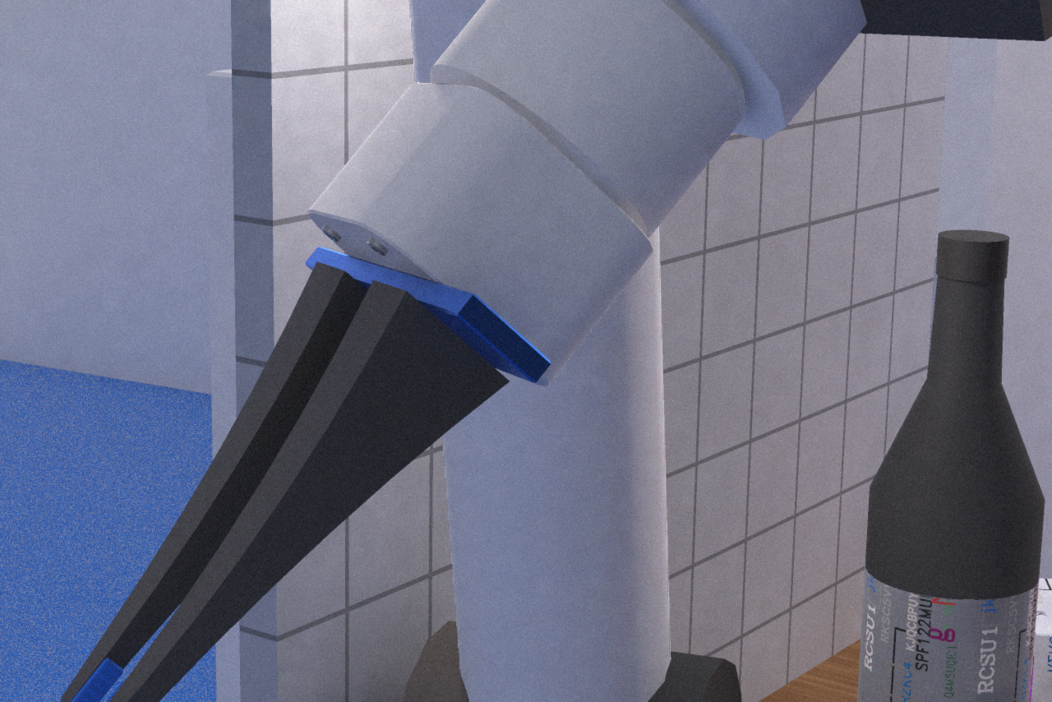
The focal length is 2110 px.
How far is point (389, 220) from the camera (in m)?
0.457
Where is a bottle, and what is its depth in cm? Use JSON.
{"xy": [955, 511], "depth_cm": 89.6}
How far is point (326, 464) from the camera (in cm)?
45.6
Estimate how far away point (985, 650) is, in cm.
90.9
